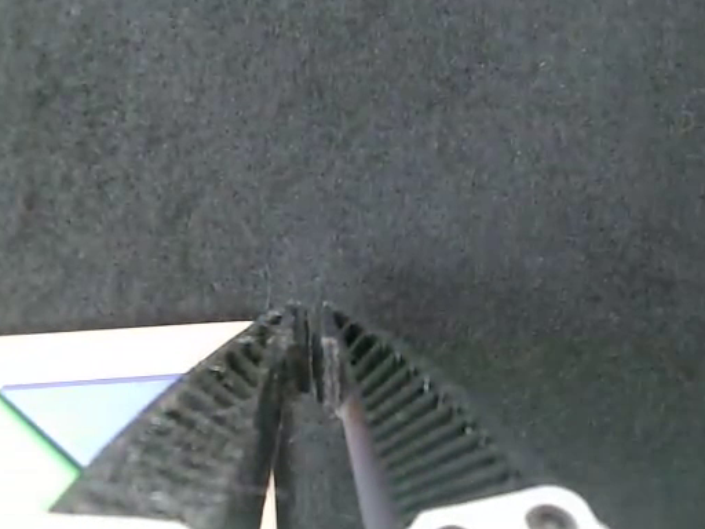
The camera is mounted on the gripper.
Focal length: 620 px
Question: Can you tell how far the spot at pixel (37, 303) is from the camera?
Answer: 0.149 meters

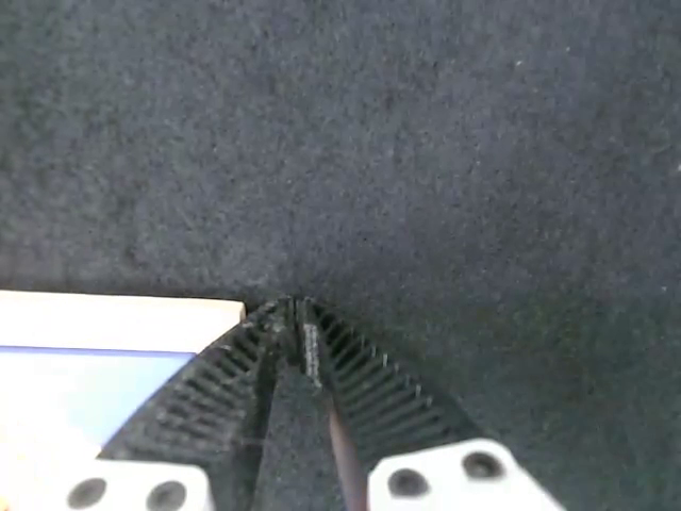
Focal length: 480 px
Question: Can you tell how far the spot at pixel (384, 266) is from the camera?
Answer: 0.121 meters

